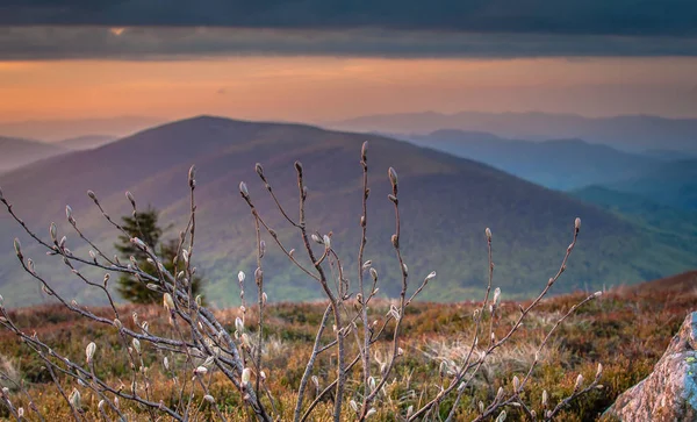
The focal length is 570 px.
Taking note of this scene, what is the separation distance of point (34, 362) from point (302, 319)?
5.45 m

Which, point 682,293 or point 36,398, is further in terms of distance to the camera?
point 682,293

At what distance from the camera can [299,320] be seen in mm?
12117

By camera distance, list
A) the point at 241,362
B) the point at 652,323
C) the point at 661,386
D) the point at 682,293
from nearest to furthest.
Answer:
the point at 241,362
the point at 661,386
the point at 652,323
the point at 682,293

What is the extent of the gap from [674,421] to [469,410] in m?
1.67

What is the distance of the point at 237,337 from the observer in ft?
8.99

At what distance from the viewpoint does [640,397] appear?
15.1 feet

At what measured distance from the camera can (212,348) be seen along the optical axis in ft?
11.1

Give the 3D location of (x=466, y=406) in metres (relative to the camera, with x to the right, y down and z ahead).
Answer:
(1.13, 1.87, 5.51)

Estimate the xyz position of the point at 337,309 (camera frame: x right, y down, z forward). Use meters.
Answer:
(-0.05, 0.46, 2.71)

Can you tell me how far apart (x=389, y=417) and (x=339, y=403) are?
2.35m

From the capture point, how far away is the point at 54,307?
1273 centimetres

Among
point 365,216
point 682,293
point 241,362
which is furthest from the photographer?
point 682,293

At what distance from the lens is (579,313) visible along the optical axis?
33.0 ft

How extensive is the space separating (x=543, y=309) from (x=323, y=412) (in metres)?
7.18

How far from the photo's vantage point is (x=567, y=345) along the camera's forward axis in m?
7.59

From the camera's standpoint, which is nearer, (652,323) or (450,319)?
(652,323)

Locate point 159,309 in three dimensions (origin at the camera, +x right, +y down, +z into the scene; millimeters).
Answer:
(-3829, 2003, 11656)

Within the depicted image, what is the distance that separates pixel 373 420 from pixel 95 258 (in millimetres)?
2917

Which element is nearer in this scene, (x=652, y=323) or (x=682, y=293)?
(x=652, y=323)

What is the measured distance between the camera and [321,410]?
4.79 metres

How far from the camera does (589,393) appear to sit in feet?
17.9

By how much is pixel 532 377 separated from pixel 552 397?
0.62m
